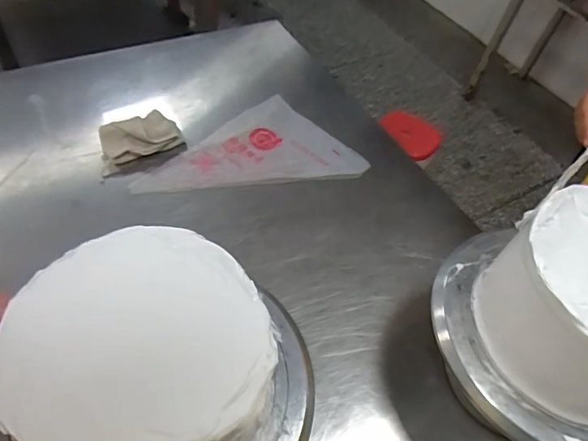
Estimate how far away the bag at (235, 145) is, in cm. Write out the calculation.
Edge pixels: (130, 185), (369, 165)
Physical size ≈ 43.4 cm
Apparent size = √((369 - 130)² + (185 - 165)²) = 240 px
Focal length ≈ 450 px
Depth = focal length × physical size / apparent size = 450 × 43.4 / 240 = 81.4 cm
